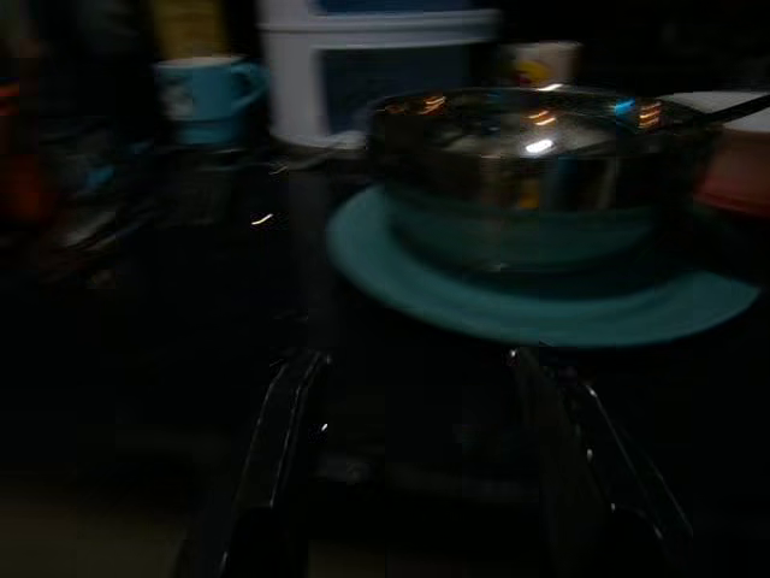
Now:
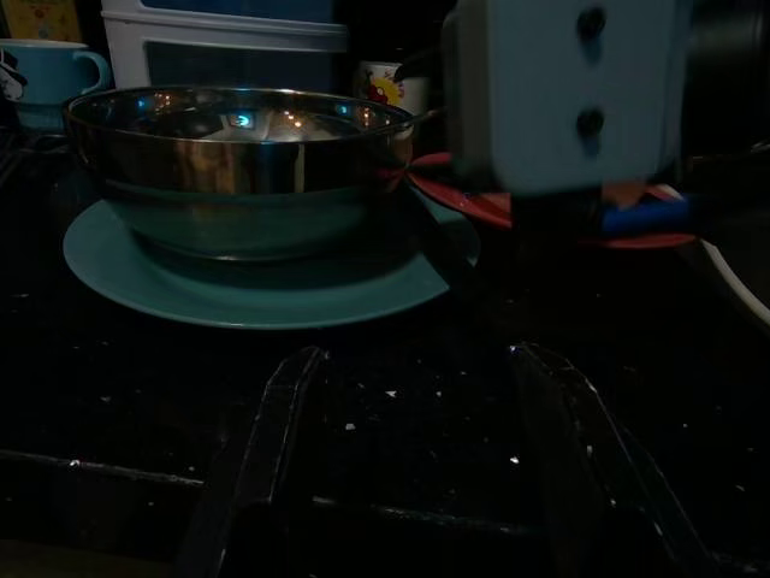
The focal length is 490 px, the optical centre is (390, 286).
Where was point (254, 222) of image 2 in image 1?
[546, 236]
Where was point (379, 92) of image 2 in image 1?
[524, 76]
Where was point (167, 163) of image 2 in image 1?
[472, 185]
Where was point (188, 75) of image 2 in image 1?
[351, 79]
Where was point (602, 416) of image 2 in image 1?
on the gripper
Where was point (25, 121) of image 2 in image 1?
[191, 137]
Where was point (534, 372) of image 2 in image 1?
on the gripper
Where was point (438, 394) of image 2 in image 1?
out of view
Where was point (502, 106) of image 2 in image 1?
out of view
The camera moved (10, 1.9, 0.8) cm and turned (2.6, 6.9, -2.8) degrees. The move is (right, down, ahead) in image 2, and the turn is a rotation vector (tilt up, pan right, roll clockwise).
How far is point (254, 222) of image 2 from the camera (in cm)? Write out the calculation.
Same point in image 1: (546, 236)
Lens distortion: small
With the camera's turn undone = (546, 236) rotated by (-2.6, -6.9, 2.8) degrees = (484, 266)
Disparity in x = 484 - 254 = 230 px
Pixels from centre = 484 - 390 = 94 px
Depth = (focal length × move right - pixels from centre × move ahead) / disparity = (490 × 10 - 94 × 0.8) / 230 = (4900 - 75.2) / 230 = 4824.8 / 230 = 21.0 cm
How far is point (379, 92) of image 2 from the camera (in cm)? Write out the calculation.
Same point in image 1: (524, 76)
Lens distortion: small
With the camera's turn undone = (524, 76) rotated by (-2.6, -6.9, 2.8) degrees = (470, 112)
Disparity in x = 470 - 379 = 91 px
Pixels from centre = 470 - 390 = 80 px
Depth = (focal length × move right - pixels from centre × move ahead) / disparity = (490 × 10 - 80 × 0.8) / 91 = (4900 - 64) / 91 = 4836 / 91 = 53.1 cm
